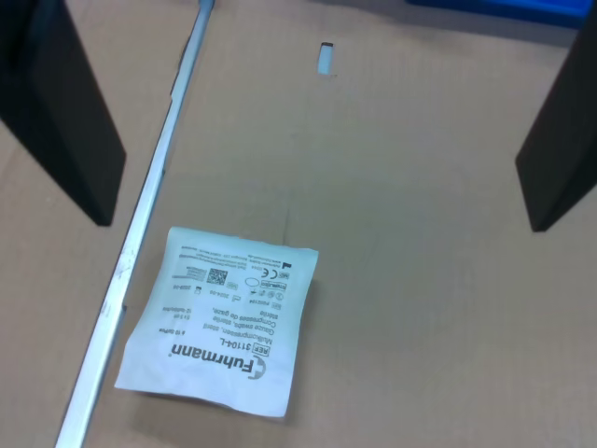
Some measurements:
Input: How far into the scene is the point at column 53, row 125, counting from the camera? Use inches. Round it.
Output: 3in
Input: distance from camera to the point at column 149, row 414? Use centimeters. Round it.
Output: 26cm
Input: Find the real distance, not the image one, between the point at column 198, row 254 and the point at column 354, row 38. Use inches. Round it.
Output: 8in
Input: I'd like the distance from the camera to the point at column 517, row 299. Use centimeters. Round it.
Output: 31cm
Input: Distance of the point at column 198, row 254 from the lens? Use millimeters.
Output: 274mm
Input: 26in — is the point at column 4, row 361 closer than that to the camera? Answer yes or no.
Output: yes
